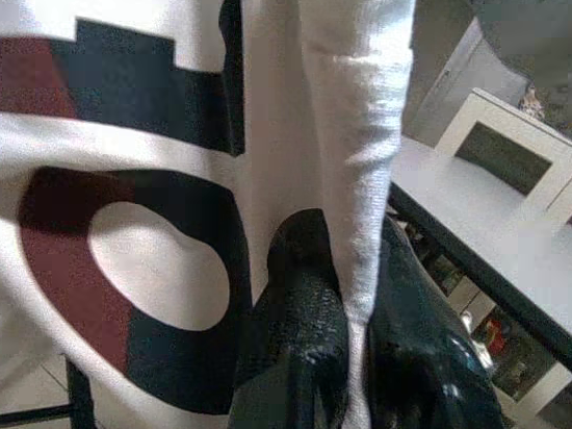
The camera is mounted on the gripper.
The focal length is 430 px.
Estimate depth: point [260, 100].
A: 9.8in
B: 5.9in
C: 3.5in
C

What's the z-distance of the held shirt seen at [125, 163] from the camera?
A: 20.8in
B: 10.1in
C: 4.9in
C

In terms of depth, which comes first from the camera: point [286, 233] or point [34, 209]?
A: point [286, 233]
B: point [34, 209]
A

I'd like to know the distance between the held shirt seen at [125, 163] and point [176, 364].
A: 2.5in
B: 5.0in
A

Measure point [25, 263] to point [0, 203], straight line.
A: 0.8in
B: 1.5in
A

